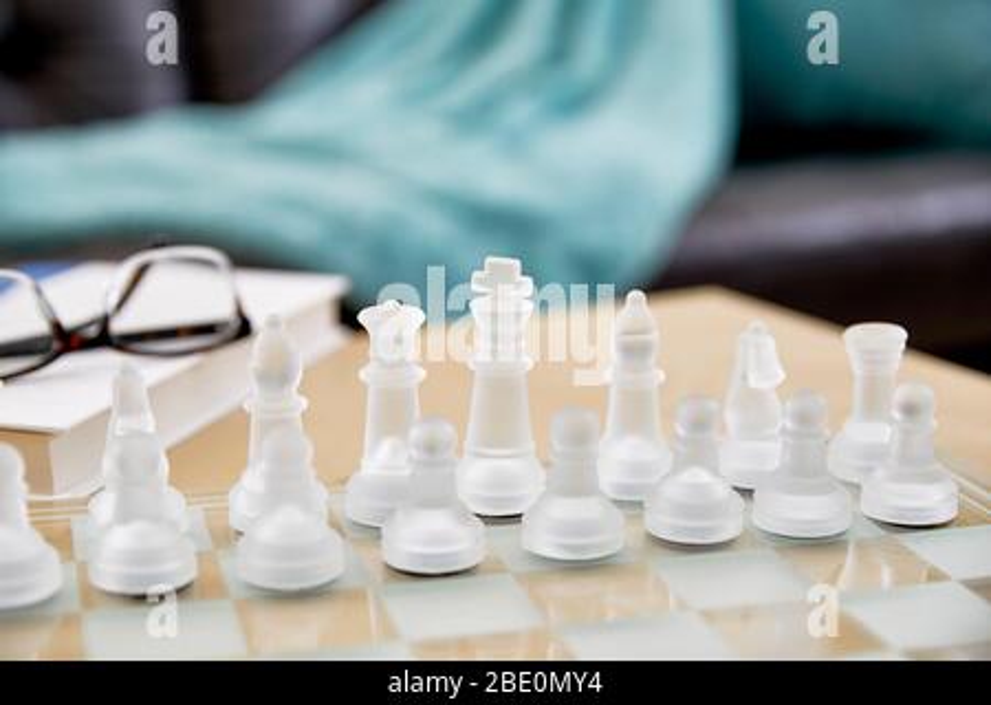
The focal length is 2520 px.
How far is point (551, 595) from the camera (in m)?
0.620
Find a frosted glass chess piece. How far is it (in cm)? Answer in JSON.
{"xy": [501, 397], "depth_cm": 68.3}
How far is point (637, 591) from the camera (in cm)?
62.2
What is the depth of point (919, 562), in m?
0.640
